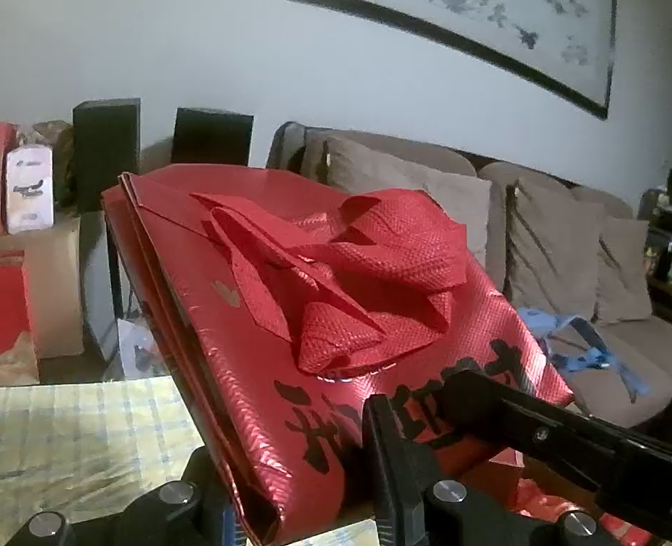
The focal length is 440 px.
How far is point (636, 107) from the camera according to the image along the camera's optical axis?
195.6cm

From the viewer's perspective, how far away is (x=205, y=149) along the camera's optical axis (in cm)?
97.7

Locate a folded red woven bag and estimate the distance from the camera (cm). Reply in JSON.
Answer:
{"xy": [315, 295], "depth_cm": 13.3}

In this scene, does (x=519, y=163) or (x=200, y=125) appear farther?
(x=519, y=163)

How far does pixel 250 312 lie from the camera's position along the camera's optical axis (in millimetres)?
115

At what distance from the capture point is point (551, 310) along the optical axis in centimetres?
138.1

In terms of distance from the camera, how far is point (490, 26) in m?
1.385

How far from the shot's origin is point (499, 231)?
136.7 centimetres

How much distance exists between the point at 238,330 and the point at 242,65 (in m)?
1.179

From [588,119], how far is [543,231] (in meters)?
0.872

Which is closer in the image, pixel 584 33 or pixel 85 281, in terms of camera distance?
pixel 85 281

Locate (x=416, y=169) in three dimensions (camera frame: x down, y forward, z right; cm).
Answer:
(-28.8, 117.8, 22.4)

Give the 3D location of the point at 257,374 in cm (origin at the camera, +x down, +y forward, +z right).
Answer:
(2.4, 10.0, -1.8)

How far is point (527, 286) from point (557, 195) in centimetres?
39.4

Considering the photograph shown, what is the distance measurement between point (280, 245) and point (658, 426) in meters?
2.126

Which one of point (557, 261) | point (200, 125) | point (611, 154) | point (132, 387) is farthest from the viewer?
point (611, 154)

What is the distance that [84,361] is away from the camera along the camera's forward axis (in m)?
0.763

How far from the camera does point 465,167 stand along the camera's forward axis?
4.387 feet

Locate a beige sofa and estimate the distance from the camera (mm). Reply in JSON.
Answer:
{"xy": [564, 238], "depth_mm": 1430}
